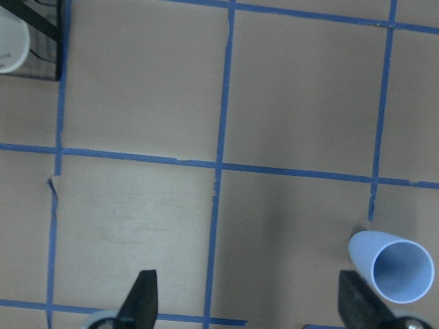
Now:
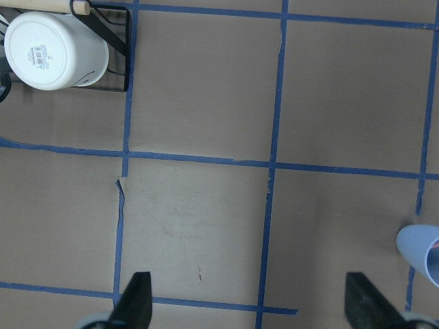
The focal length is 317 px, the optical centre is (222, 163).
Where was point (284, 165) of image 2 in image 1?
[231, 166]
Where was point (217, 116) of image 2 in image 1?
[160, 112]
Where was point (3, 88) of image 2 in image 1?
out of view
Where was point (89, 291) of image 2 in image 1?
[17, 301]
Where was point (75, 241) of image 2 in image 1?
[2, 247]
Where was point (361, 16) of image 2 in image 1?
[314, 9]
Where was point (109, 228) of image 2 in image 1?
[40, 232]
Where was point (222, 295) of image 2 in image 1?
[164, 305]
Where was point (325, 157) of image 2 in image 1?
[275, 158]
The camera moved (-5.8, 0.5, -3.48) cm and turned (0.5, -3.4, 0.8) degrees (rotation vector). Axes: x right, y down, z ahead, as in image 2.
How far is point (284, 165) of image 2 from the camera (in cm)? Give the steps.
In image 1: (231, 166)
Lens distortion: small
Corrected for the turn = (231, 166) rotated by (-0.5, 3.4, -0.8) degrees = (250, 169)
Disparity in x = 250 - 284 = -34 px
Pixels from centre = 250 - 222 = 28 px
Depth = (focal length * move right - pixels from centre * move ahead) / disparity = (317 * (-5.8) - 28 * (-3.48)) / (-34) = (-1838.6 - (-97.44)) / (-34) = -1741.16 / (-34) = 51.2 cm
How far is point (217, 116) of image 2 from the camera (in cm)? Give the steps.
In image 1: (160, 112)
Lens distortion: small
Corrected for the turn = (160, 112) rotated by (-0.5, 3.4, -0.8) degrees = (179, 116)
Disparity in x = 179 - 217 = -38 px
Pixels from centre = 179 - 222 = -43 px
Depth = (focal length * move right - pixels from centre * move ahead) / disparity = (317 * (-5.8) - (-43) * (-3.48)) / (-38) = (-1838.6 - 149.64) / (-38) = -1988.24 / (-38) = 52.3 cm
